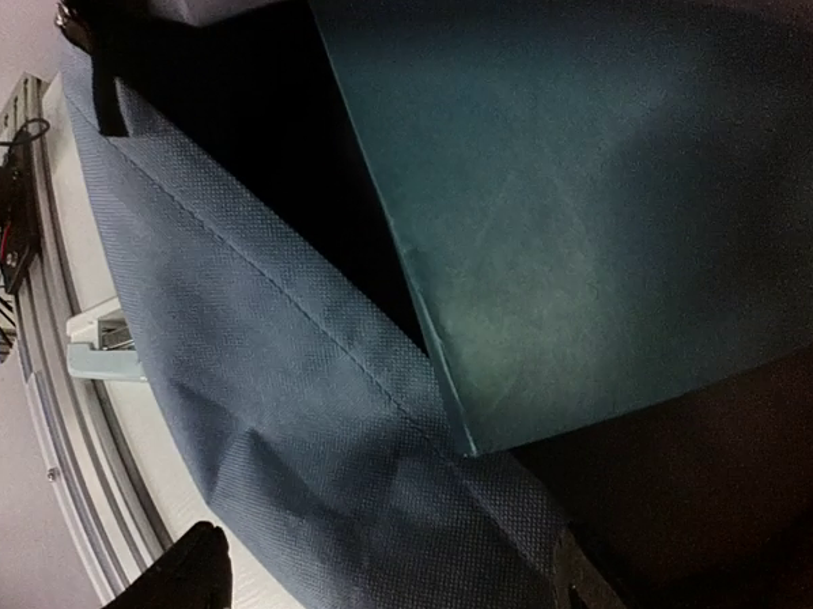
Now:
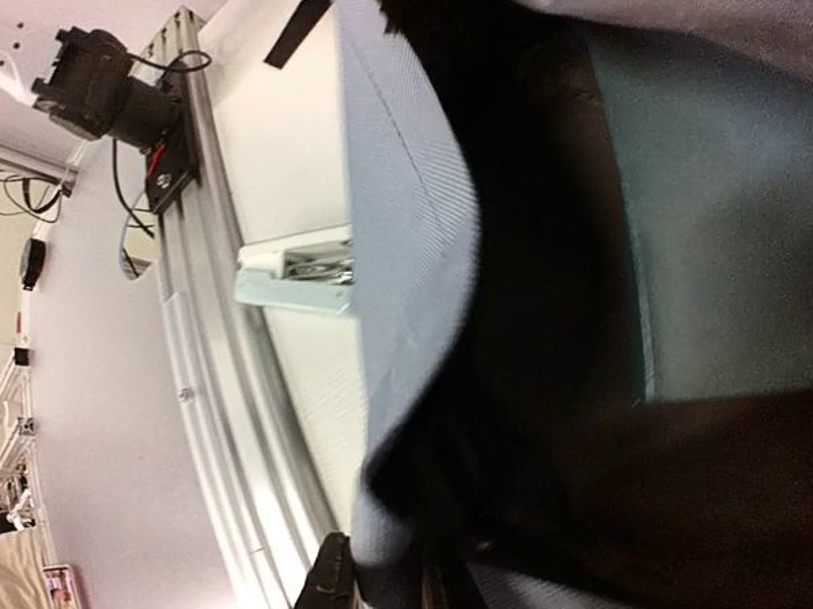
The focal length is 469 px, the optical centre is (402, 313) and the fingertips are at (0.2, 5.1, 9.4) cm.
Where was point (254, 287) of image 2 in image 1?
[80, 360]
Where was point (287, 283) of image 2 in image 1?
[102, 353]
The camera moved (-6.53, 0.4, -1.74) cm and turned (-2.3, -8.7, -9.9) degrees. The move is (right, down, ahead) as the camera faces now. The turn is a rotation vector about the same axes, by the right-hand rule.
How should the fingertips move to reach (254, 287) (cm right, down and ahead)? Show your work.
Same point in image 1: (80, 360)
Lens distortion: too large to triangulate
Estimated depth ≈ 27.8 cm
Right of the camera ≈ -9.0 cm
Down from the camera ≈ -1.6 cm
From the fingertips = (right, down, depth) - fingertips = (-9.0, -1.6, 27.8) - (0.2, 5.1, 9.4) = (-9.2, -6.7, 18.4) cm
Between the fingers? no
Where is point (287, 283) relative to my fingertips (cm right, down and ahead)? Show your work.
Same point in image 1: (102, 353)
Lens distortion: too large to triangulate
Estimated depth ≈ 26.2 cm
Right of the camera = (x - centre x) * depth / focal length = (287 - 402) * 26.2 / 469 = -6.4 cm
Down from the camera = (y - centre y) * depth / focal length = (283 - 313) * 26.2 / 469 = -1.7 cm
From the fingertips = (right, down, depth) - fingertips = (-6.4, -1.7, 26.2) - (0.2, 5.1, 9.4) = (-6.6, -6.8, 16.8) cm
Between the fingers? no
